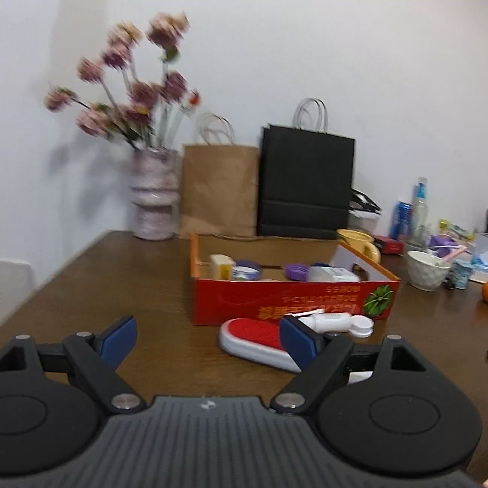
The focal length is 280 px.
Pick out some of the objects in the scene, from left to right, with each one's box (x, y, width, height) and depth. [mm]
1. flower vase: [131, 148, 48, 93]; 684 mm
2. brown paper bag: [179, 145, 80, 93]; 743 mm
3. red cardboard box: [190, 234, 210, 91]; 362 mm
4. red and white case: [219, 318, 153, 65]; 302 mm
5. black paper bag: [257, 125, 98, 114]; 687 mm
6. purple lid: [283, 264, 26, 18]; 530 mm
7. white bottle: [299, 313, 53, 20]; 351 mm
8. yellow mug: [337, 229, 44, 34]; 599 mm
9. white round cap: [348, 315, 26, 23]; 352 mm
10. red cardboard box: [374, 235, 30, 20]; 745 mm
11. white textured bowl: [406, 251, 45, 40]; 491 mm
12. white bottle: [410, 178, 18, 67]; 761 mm

